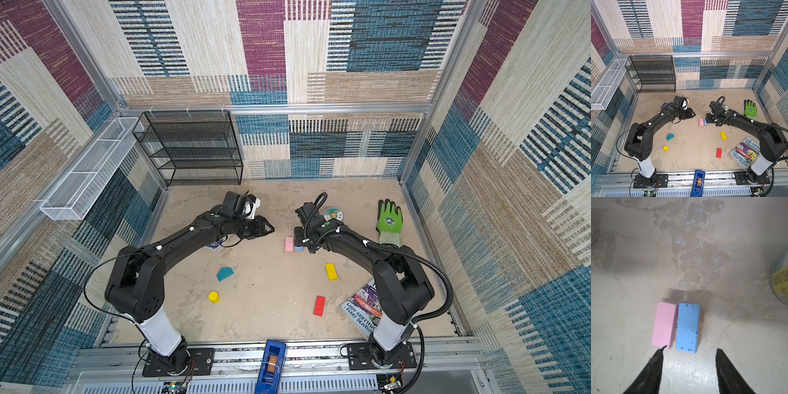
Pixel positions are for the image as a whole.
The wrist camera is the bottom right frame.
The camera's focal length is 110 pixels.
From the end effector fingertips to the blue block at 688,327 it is 2.2in.
